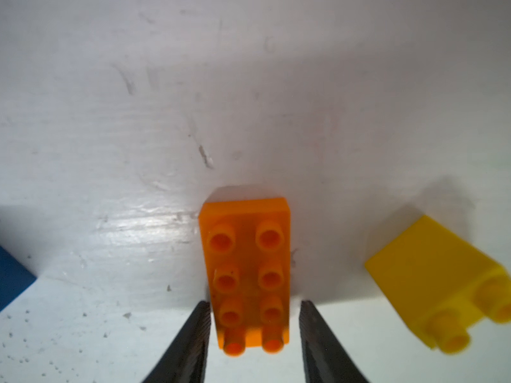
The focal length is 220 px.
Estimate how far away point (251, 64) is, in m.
0.066
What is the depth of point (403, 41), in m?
0.066
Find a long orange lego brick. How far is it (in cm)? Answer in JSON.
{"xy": [246, 265], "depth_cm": 7.8}
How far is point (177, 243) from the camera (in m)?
0.088
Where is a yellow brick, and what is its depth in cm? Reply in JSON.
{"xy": [436, 282], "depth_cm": 7.1}
